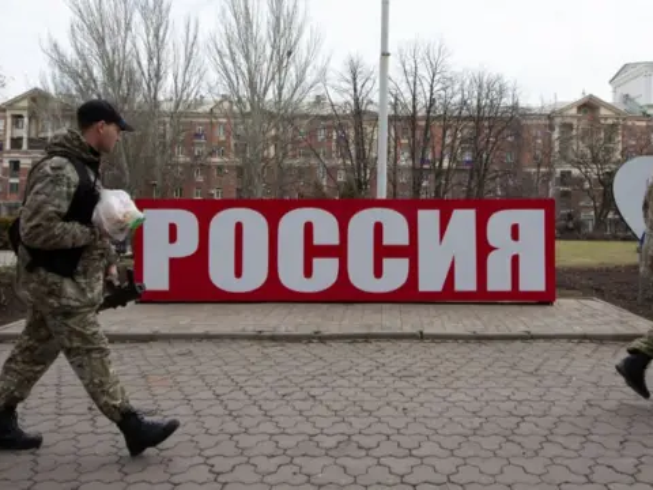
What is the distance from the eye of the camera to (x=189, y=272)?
9.87 metres

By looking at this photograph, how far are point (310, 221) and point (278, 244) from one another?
2.06 feet

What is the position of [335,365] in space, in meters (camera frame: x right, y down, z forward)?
(0.09, 1.18, 6.11)

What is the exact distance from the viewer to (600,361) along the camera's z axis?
20.3 ft

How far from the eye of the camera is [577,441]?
12.7ft

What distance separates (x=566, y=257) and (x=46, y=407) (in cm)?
1933

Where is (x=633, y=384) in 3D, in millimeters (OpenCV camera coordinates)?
(2324, 1057, 4605)

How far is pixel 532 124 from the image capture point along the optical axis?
59.0m

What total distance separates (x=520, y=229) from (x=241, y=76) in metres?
29.8

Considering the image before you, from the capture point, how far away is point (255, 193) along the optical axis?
123ft

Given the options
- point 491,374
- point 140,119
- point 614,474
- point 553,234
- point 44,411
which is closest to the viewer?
point 614,474

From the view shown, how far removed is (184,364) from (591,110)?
249 ft

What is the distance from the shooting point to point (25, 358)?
148 inches

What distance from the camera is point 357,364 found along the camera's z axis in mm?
6145

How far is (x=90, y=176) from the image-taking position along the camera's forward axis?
3.64 metres

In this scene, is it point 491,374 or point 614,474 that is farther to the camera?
point 491,374

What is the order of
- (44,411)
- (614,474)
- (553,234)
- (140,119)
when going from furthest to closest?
(140,119)
(553,234)
(44,411)
(614,474)

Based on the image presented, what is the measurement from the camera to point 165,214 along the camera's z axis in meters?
9.82

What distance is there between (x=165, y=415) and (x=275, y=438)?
102 centimetres

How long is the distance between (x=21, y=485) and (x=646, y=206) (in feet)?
15.2

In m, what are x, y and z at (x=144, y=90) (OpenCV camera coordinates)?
(-10.49, -8.94, 36.44)

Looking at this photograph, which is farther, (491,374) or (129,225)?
(491,374)

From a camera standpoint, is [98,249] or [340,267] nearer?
[98,249]
